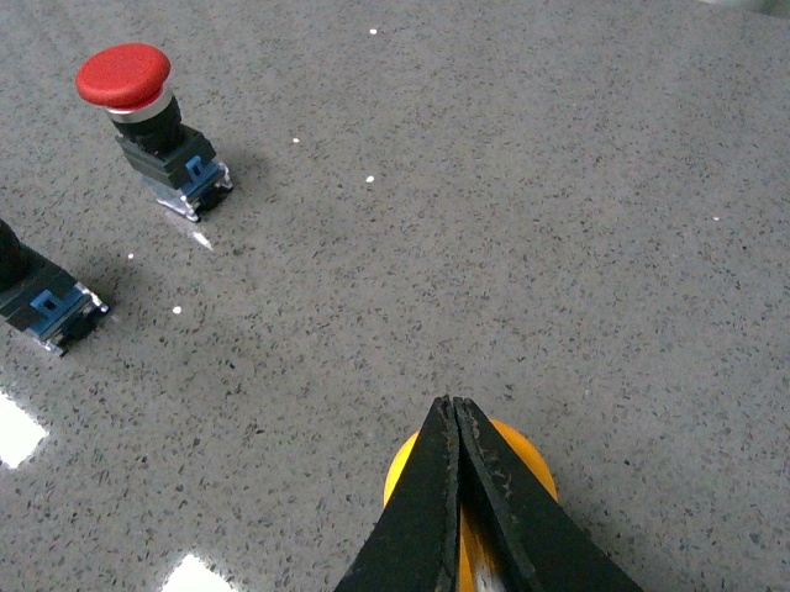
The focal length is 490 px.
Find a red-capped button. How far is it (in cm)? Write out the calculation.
Pixel: (125, 77)
Edge pixels: (77, 76), (167, 76)
Span in pixels = 167 − 77 = 90 px
Physical span ≈ 3.5 cm
Depth = focal length × physical span / span in pixels = 490 × 3.5 / 90 = 19.1 cm
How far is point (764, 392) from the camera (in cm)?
19.7
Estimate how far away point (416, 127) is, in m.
0.286
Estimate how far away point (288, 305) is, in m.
0.228
